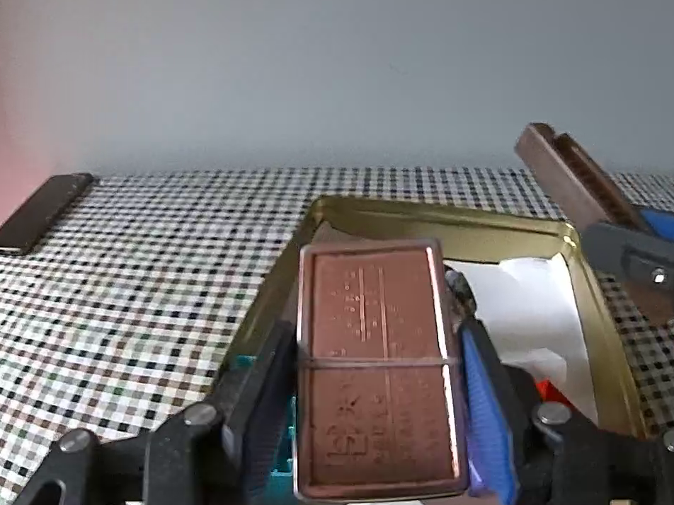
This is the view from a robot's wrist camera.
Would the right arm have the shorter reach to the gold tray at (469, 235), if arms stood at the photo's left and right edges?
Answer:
Yes
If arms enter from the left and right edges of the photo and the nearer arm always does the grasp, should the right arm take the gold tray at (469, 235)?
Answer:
Yes
